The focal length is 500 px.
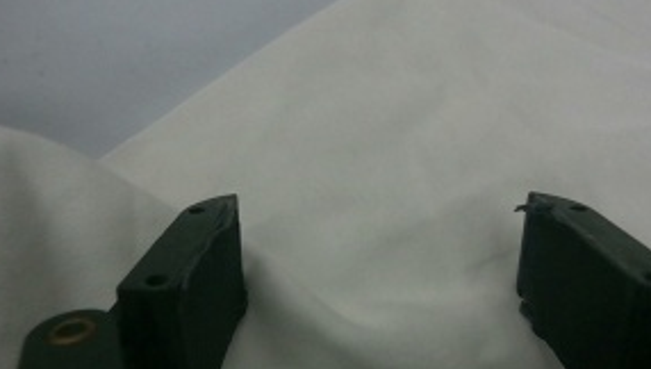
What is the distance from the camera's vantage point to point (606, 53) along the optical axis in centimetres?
12.6

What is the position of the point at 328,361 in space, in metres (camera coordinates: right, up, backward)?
(0.001, -0.037, -0.103)

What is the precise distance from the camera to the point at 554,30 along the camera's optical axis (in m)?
0.129

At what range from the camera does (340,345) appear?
0.342ft

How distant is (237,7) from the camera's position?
0.138m

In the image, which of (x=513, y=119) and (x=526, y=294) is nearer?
(x=526, y=294)

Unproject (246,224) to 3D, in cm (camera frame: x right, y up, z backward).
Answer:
(-1.8, -0.9, -11.5)

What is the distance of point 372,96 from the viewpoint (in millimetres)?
125

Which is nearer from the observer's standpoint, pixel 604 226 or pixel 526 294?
pixel 604 226

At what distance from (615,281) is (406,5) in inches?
3.74

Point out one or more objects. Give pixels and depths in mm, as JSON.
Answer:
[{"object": "cloth", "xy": [378, 308], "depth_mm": 106}]

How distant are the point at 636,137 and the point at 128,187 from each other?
0.119 meters

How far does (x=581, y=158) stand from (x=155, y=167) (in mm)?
103

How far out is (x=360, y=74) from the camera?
128mm

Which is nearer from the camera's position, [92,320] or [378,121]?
[92,320]

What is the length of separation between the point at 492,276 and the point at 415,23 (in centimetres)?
6.9

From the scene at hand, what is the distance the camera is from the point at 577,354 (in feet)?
0.240

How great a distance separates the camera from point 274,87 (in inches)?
5.04
